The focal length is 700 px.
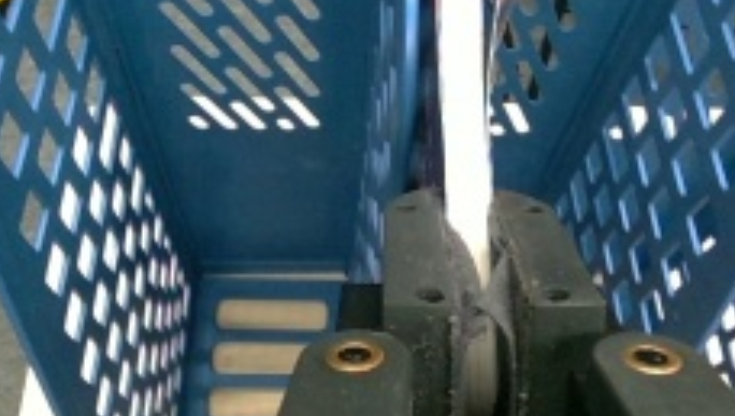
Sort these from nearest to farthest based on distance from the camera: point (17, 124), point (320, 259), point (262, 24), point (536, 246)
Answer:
point (536, 246) → point (17, 124) → point (262, 24) → point (320, 259)

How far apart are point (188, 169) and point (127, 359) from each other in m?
0.08

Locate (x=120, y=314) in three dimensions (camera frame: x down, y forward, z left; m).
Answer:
(0.035, 0.235, 0.081)

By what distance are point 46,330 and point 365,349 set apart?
127 millimetres

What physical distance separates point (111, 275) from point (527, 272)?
171mm

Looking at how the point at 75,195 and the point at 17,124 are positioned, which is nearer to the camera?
the point at 17,124

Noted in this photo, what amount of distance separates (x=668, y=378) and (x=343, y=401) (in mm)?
33

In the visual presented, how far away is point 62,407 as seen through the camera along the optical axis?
185 millimetres

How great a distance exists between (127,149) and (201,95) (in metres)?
0.03

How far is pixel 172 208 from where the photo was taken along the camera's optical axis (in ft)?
1.00

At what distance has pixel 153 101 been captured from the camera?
9.98 inches

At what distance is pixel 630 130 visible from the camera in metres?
0.22

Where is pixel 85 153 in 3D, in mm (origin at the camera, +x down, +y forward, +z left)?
(-15, 201, 79)

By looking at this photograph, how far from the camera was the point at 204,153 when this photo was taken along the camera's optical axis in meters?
0.28

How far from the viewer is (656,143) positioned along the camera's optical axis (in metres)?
0.20

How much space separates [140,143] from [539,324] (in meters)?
0.20

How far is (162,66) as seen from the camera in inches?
9.35

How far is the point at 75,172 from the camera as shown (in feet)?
0.63

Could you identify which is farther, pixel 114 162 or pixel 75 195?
pixel 114 162

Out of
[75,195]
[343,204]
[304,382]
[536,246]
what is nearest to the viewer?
[304,382]

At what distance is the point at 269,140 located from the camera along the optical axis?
0.28 meters

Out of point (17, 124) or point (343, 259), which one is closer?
point (17, 124)

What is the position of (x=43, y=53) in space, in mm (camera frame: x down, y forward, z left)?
(-36, 169, 76)
